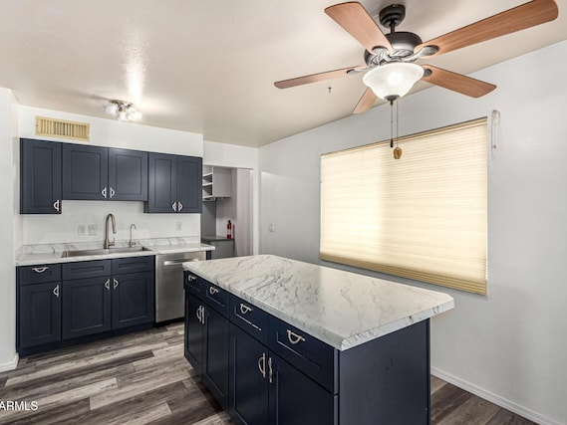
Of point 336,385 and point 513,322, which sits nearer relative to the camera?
point 336,385

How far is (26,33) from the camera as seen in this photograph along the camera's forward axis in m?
1.82

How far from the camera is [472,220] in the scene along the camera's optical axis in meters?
2.31

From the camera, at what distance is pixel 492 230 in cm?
219

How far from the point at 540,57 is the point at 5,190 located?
167 inches

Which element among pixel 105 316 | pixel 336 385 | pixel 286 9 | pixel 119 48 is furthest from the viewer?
pixel 105 316

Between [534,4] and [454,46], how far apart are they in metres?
0.35

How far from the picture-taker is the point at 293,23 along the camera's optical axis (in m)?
1.69

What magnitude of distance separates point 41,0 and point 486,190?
9.73 feet

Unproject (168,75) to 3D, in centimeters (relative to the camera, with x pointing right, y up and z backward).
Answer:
(-90, 108, -237)

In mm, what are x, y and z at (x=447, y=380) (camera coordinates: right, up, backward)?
(1348, -1381, -2460)

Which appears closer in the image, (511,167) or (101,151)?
(511,167)

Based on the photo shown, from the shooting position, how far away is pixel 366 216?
3.16m

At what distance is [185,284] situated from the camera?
2589 millimetres

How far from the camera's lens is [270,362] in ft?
5.00

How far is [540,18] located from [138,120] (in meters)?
3.67

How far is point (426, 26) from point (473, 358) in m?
2.35

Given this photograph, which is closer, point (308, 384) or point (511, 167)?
point (308, 384)

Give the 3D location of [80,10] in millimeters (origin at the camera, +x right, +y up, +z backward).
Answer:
(-1077, 1071, -1605)

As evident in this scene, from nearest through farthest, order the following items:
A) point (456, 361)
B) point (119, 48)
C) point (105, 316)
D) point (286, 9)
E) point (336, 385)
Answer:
point (336, 385) → point (286, 9) → point (119, 48) → point (456, 361) → point (105, 316)

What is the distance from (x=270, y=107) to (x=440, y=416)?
9.68 ft

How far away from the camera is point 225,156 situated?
480cm

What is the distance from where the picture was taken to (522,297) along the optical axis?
2.05 meters
